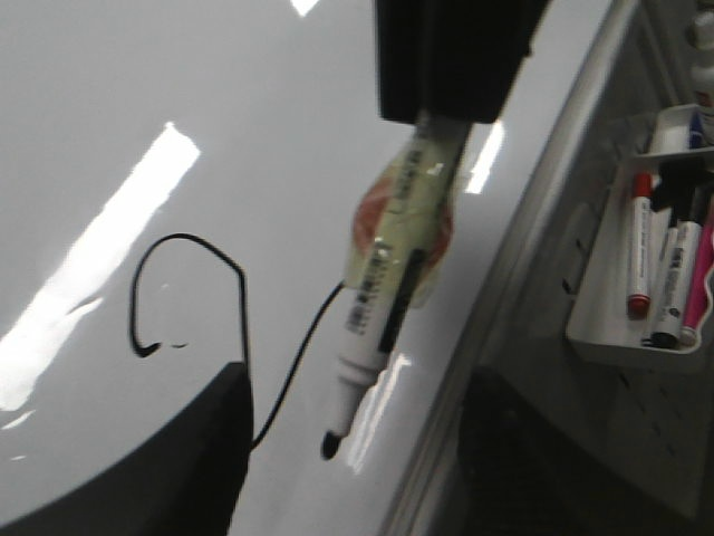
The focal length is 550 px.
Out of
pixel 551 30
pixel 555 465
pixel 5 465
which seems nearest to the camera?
pixel 555 465

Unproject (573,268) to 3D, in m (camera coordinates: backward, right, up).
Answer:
(-0.410, 0.161, -0.017)

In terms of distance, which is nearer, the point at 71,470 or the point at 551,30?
the point at 71,470

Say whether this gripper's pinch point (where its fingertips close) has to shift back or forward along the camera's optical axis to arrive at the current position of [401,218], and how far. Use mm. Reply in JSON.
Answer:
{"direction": "forward", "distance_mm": 29}

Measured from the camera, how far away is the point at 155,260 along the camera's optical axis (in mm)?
255

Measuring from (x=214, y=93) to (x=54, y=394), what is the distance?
0.173 meters

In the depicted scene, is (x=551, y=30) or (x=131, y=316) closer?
(x=131, y=316)

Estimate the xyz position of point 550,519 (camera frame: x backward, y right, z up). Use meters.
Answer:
(-0.069, 0.024, -0.034)

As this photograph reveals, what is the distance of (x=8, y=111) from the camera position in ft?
0.923

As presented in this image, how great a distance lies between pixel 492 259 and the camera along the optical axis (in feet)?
0.921

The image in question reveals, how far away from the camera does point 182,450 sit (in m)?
0.078

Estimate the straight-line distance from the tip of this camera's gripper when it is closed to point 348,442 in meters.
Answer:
0.122

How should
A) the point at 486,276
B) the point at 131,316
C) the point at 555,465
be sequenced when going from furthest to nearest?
the point at 486,276, the point at 131,316, the point at 555,465

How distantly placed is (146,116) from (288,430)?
179 millimetres

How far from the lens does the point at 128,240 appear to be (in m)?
0.258

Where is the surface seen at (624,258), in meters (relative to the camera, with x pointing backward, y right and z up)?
(-0.433, 0.208, -0.010)

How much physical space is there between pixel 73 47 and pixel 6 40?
0.035 metres

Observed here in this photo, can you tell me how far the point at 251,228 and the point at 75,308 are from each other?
84 millimetres

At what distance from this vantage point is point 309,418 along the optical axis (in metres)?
0.231

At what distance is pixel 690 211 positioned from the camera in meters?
0.422

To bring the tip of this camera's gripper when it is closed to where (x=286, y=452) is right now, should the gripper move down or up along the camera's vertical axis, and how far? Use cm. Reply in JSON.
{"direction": "down", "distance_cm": 5.0}

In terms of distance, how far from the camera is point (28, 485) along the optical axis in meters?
0.205

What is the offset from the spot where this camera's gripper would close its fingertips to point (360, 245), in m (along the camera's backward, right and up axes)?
(-0.043, 0.001, 0.033)

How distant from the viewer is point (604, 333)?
0.391 metres

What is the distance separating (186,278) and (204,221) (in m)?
0.031

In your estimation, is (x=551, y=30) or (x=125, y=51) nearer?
(x=125, y=51)

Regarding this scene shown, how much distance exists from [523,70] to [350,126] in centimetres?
13.2
